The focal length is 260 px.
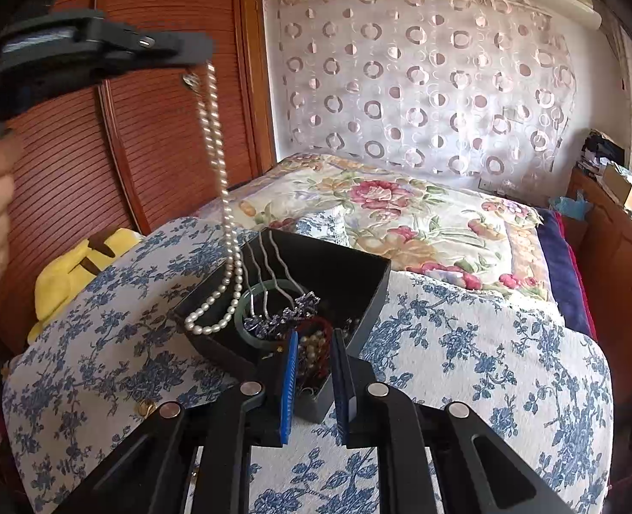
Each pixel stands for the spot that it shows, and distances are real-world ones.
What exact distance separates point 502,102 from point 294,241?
1.935 meters

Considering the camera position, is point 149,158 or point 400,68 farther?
point 400,68

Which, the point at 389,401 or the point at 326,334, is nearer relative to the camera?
the point at 389,401

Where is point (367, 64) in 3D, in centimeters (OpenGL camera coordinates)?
(37.2, 141.0, -152.5)

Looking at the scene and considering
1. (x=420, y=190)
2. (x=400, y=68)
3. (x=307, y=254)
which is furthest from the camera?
(x=400, y=68)

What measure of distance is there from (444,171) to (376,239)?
54.02 inches

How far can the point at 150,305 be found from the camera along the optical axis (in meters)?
0.257

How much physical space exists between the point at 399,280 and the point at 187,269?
0.252 m

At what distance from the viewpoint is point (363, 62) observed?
59.97 inches

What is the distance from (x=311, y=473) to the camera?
128 millimetres

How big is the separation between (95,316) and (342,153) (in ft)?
6.867

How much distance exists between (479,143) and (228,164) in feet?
5.430

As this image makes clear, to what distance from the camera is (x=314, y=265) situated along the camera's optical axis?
0.240 m

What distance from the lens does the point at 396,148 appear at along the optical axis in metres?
1.833

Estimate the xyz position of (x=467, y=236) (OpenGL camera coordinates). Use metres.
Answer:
(0.531, 0.078, -0.818)

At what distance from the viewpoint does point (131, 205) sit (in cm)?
75.1

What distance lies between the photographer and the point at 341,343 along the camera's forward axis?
0.351 ft

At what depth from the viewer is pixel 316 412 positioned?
0.448 ft

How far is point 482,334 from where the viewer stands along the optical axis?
202 millimetres

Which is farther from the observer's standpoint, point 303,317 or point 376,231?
point 376,231

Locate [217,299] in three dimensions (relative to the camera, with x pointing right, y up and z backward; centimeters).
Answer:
(-8.5, -3.6, -21.3)

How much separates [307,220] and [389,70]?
1.509 m

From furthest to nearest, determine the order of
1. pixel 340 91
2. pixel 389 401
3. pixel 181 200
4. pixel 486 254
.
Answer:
pixel 340 91
pixel 181 200
pixel 486 254
pixel 389 401
